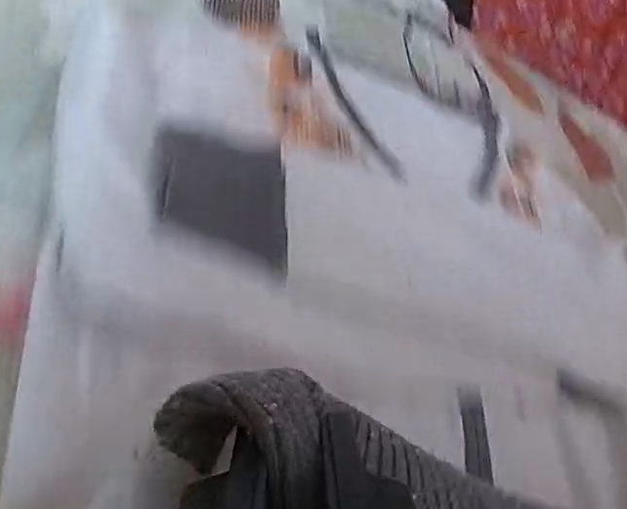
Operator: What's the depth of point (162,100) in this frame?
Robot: 33.5cm
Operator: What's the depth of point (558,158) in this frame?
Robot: 55.4cm
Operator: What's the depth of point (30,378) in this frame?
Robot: 21.0cm
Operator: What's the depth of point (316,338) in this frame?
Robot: 29.7cm
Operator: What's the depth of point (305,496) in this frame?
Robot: 10.9cm
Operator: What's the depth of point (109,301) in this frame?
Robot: 25.0cm
